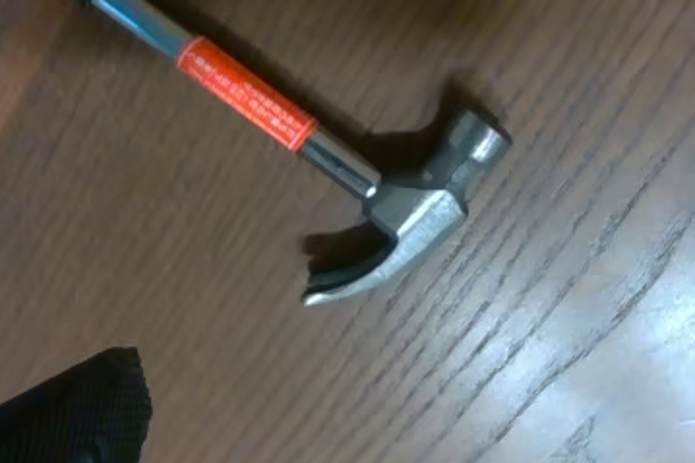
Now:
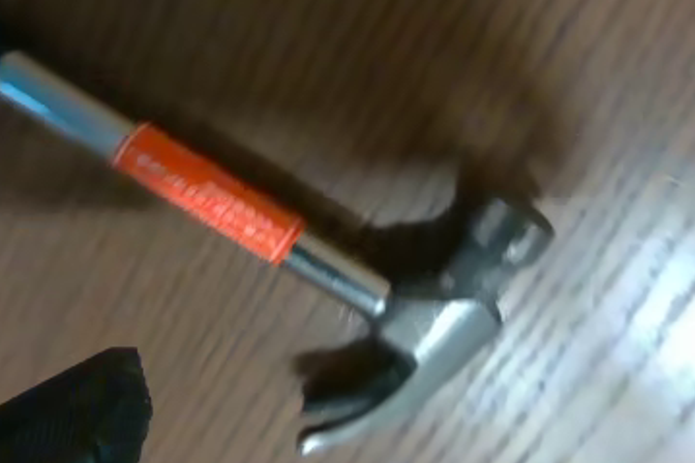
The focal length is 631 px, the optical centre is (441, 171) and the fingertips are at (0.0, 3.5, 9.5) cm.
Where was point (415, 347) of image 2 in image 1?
[397, 226]
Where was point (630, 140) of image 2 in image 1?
[579, 76]
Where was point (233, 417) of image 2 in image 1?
[253, 286]
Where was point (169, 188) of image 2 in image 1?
[217, 85]
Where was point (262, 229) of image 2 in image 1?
[285, 122]
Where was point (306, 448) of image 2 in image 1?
[309, 301]
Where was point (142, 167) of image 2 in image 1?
[198, 68]
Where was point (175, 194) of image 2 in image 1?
[221, 90]
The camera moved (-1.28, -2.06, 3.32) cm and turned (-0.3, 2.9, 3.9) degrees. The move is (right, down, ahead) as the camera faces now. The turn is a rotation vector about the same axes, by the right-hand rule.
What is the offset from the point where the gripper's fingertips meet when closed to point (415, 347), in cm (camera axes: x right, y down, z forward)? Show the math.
In image 1: (397, 226)
Lens distortion: small
With the camera's turn undone = (397, 226) rotated by (0.3, -2.9, -3.9) degrees = (369, 227)
Parallax in y = 227 − 347 = -120 px
Pixels from centre = 227 − 171 = 56 px
Depth = (focal length × move down − pixels from centre × move ahead) ÷ parallax = (631 × (-2.06) − 56 × 3.32) ÷ (-120) = (-1299.86 − 185.92) ÷ (-120) = -1485.78 ÷ (-120) = 12.4 cm
Right of the camera = (x − centre x) × depth ÷ focal length = (415 − 441) × 12.4 ÷ 631 = -0.5 cm
Down from the camera = (y − centre y) × depth ÷ focal length = (347 − 171) × 12.4 ÷ 631 = 3.5 cm
From the fingertips = (right, down, depth) − fingertips = (-0.5, 3.5, 12.4) − (0.0, 3.5, 9.5) = (-0.5, 0.0, 2.9) cm
If I closed now, would that point be between the fingertips? no
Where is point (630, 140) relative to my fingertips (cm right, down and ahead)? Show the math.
In image 1: (579, 76)
Lens distortion: small
With the camera's turn undone = (579, 76) rotated by (0.3, -2.9, -3.9) degrees = (539, 66)
Parallax in x = 539 − 630 = -91 px
Pixels from centre = 539 − 441 = 98 px
Depth = (focal length × move right − pixels from centre × move ahead) ÷ parallax = (631 × (-1.28) − 98 × 3.32) ÷ (-91) = (-807.68 − 325.36) ÷ (-91) = -1133.04 ÷ (-91) = 12.5 cm
Right of the camera = (x − centre x) × depth ÷ focal length = (630 − 441) × 12.5 ÷ 631 = 3.7 cm
Down from the camera = (y − centre y) × depth ÷ focal length = (140 − 171) × 12.5 ÷ 631 = -0.6 cm
From the fingertips = (right, down, depth) − fingertips = (3.7, -0.6, 12.5) − (0.0, 3.5, 9.5) = (3.7, -4.1, 3.0) cm
If I closed now, would that point be between the fingertips? no
